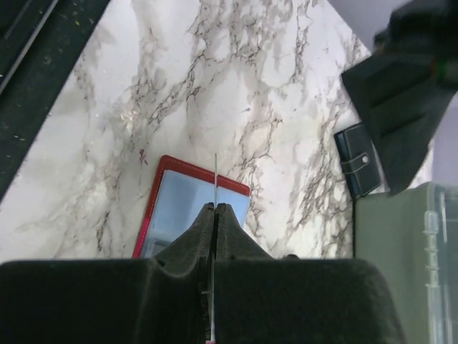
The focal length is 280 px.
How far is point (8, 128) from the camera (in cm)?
19.3
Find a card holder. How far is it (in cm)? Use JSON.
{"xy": [358, 163], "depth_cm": 41.4}
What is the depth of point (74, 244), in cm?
20.8
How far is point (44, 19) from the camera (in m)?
0.213
